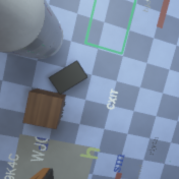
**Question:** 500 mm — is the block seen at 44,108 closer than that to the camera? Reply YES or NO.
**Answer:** YES

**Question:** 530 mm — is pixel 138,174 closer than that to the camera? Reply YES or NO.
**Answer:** YES

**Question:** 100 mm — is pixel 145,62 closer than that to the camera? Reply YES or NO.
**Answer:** NO

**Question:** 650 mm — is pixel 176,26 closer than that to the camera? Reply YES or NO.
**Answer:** YES

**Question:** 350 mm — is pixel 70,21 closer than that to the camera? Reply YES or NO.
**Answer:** YES

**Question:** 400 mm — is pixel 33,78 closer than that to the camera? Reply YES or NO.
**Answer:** YES

